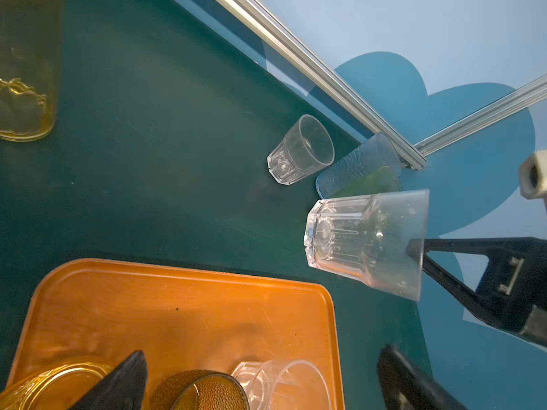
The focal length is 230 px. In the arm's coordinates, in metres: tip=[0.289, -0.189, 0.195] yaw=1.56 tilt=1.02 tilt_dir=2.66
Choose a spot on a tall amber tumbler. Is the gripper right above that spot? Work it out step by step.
Tall amber tumbler: pixel (1, 37)
Going straight down, the gripper lands at: (149, 343)
Error right in the image ≈ -0.131 m
Error up in the image ≈ 0.156 m
Image right, in the arm's axes = (cos(yaw), sin(yaw)) = (cos(1.56), sin(1.56)) = (0.011, 1.000)
Image up, in the arm's axes = (-sin(yaw), cos(yaw)) = (-1.000, 0.011)
Move = error right × image right + error up × image up = -0.131 × (0.011, 1.000) + 0.156 × (-1.000, 0.011) = (-0.157, -0.129) m
Target = tip + move = (0.289, -0.189) + (-0.157, -0.129) = (0.132, -0.318) m
Distance to move = √((-0.157)² + (-0.129)²) = 0.203 m
Lined up (within 0.02 m)? 0.203 ≥ 0.02, so no
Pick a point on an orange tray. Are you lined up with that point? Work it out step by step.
Orange tray: pixel (201, 319)
Going straight down, the gripper lands at: (149, 343)
Error right in the image ≈ 0.052 m
Error up in the image ≈ 0.022 m
Image right, in the arm's axes = (cos(yaw), sin(yaw)) = (cos(1.56), sin(1.56)) = (0.011, 1.000)
Image up, in the arm's axes = (-sin(yaw), cos(yaw)) = (-1.000, 0.011)
Move = error right × image right + error up × image up = 0.052 × (0.011, 1.000) + 0.022 × (-1.000, 0.011) = (-0.021, 0.052) m
Target = tip + move = (0.289, -0.189) + (-0.021, 0.052) = (0.268, -0.137) m
Distance to move = √((-0.021)² + 0.052²) = 0.056 m
Lined up (within 0.02 m)? 0.056 ≥ 0.02, so no
